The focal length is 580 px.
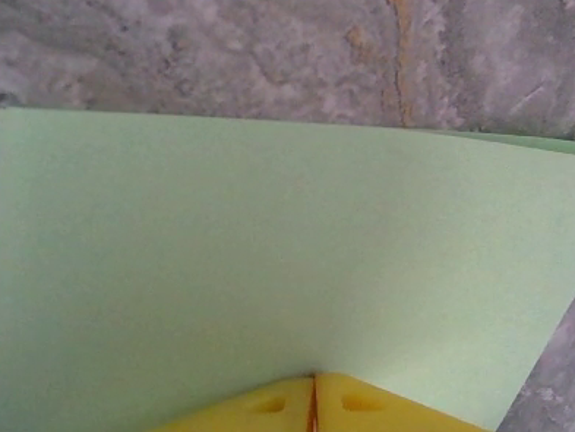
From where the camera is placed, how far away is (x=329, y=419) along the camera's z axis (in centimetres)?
7.3

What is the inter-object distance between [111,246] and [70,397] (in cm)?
2.2

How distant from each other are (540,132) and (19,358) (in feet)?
0.25

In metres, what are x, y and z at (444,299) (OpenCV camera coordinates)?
(0.025, 0.013, 0.093)

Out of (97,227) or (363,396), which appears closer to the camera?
(97,227)

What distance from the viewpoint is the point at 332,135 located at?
6.8cm

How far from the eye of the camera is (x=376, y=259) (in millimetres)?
82

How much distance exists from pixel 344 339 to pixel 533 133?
42 millimetres

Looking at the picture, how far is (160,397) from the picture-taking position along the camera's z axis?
0.08 metres

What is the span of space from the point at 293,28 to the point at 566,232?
6.6 centimetres

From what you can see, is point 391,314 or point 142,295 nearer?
point 142,295

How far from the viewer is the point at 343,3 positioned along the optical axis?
0.06 m

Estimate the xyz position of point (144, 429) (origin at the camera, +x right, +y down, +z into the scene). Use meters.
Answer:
(-0.019, 0.029, 0.079)

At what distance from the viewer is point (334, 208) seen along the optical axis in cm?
7.3

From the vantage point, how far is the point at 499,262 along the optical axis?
0.10 m

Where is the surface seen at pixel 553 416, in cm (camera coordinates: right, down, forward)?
(7.0, 5.2, 15.0)

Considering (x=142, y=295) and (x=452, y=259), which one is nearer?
(x=142, y=295)

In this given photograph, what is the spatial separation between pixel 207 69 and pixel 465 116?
3.8 centimetres

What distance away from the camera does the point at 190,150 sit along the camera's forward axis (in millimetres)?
61

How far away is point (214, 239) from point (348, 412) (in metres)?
0.03

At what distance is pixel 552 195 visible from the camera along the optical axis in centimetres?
9.2
